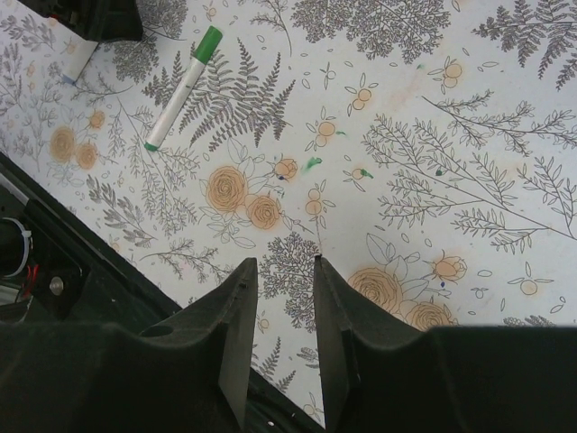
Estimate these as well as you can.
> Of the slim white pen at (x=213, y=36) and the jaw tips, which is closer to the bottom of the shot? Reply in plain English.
The jaw tips are closer to the bottom edge than the slim white pen at (x=213, y=36).
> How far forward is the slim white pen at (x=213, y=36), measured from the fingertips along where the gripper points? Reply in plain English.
In the pointing direction, the distance still to close between the jaws and the slim white pen at (x=213, y=36) is 0.234 m.
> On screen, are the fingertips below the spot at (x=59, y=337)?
No.
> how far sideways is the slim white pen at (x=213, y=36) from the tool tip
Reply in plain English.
The lateral shift required before the jaws line up with the slim white pen at (x=213, y=36) is 0.065 m left.
